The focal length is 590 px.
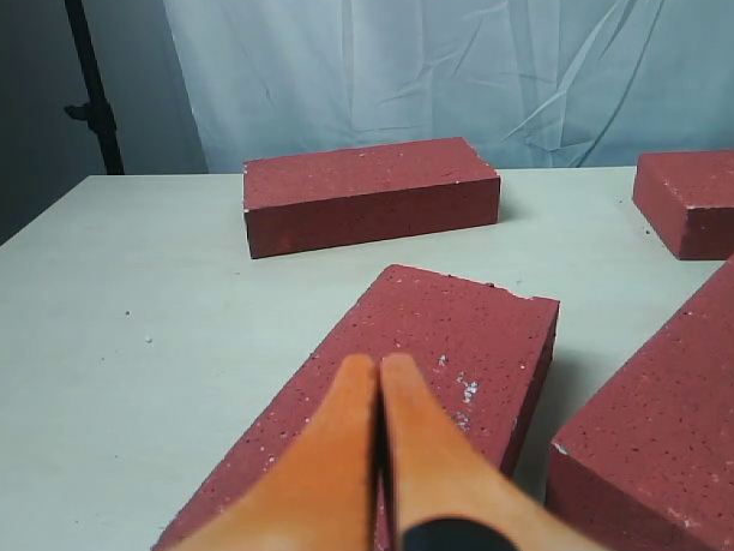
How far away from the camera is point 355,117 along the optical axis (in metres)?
0.718

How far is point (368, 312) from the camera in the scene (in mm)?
375

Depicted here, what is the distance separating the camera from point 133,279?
523mm

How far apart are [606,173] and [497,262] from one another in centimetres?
23.0

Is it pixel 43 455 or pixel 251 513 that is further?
pixel 43 455

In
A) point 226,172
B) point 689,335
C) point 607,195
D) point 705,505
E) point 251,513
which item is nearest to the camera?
point 251,513

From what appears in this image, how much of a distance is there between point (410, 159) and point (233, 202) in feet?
0.670

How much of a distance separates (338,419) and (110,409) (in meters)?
0.346

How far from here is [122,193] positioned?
0.680 metres

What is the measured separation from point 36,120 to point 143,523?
0.681 meters

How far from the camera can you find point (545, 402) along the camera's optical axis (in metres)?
0.373

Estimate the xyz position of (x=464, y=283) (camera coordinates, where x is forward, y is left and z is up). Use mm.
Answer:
(398, -66, -6)

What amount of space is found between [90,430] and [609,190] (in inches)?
20.56

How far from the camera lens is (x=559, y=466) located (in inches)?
10.26

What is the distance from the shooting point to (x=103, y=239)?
589 mm

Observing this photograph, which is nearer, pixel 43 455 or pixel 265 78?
pixel 43 455

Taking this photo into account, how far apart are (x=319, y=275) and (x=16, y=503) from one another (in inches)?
10.35

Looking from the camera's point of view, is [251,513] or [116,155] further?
[116,155]

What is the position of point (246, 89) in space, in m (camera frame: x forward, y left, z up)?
(0.714, 0.147, 0.227)

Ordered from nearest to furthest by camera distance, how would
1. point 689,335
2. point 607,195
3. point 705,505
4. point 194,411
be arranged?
point 705,505
point 689,335
point 194,411
point 607,195

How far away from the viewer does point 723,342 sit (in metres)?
0.304

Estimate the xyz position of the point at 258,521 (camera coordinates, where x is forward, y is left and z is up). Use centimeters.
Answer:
(6.6, 1.2, -2.6)

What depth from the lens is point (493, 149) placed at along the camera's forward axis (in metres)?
0.721
